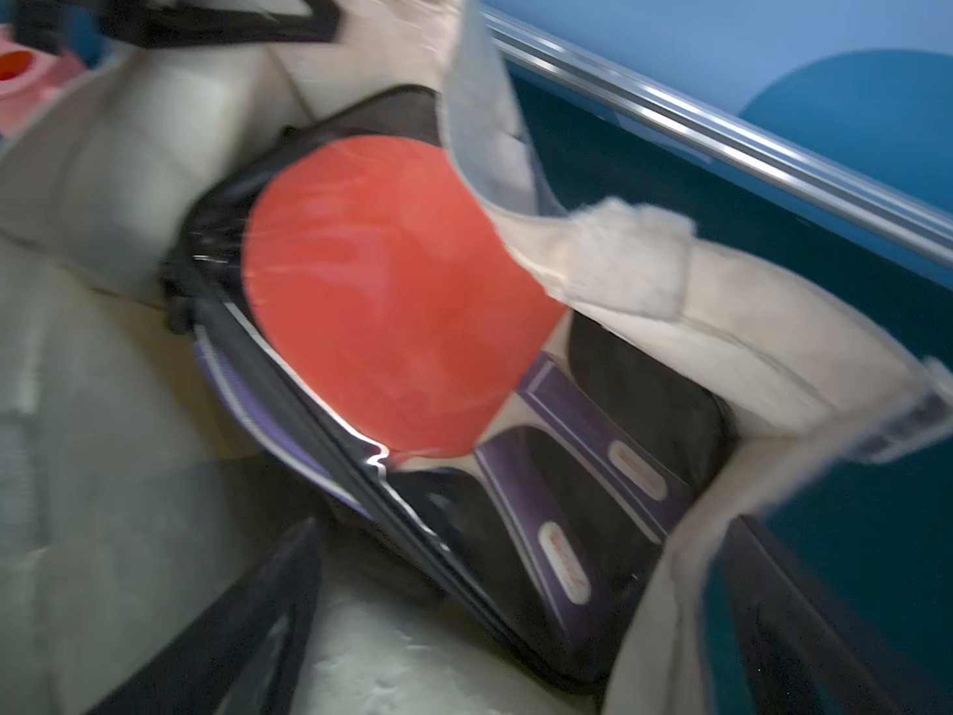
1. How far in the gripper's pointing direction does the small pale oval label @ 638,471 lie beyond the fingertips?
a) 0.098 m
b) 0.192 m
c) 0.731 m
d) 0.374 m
a) 0.098 m
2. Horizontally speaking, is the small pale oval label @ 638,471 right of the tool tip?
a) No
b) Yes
b) Yes
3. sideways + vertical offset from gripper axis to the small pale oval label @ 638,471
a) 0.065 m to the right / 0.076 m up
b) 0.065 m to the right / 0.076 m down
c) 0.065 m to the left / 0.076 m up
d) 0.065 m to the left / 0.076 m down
b) 0.065 m to the right / 0.076 m down
